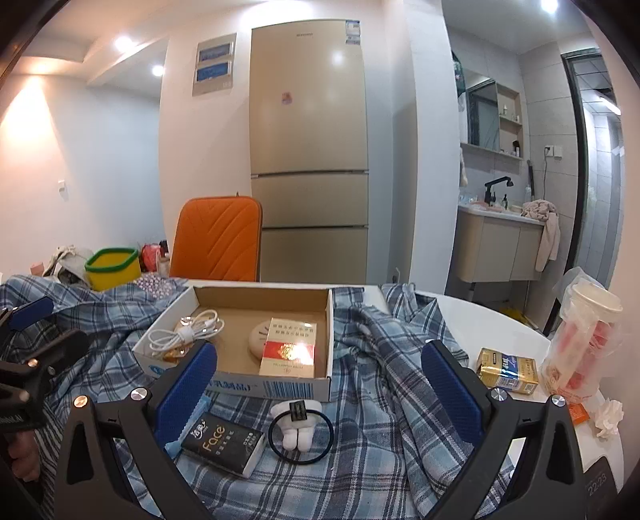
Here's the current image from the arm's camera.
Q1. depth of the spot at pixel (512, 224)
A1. 108.1 cm, roughly.

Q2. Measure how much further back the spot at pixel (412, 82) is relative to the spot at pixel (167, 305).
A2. Close to 50.5 cm.

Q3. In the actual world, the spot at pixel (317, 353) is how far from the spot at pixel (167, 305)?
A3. 30.2 cm or so.

